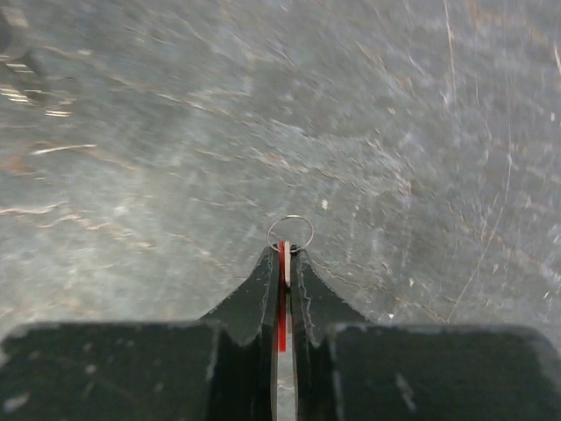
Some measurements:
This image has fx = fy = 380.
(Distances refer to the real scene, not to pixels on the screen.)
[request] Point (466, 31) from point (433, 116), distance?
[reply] Looks like 6.5 centimeters.
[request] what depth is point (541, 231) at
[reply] Roughly 24.3 centimeters from the viewpoint.
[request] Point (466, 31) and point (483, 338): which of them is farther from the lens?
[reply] point (466, 31)
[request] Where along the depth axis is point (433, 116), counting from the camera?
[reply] Roughly 24.3 centimeters from the viewpoint.
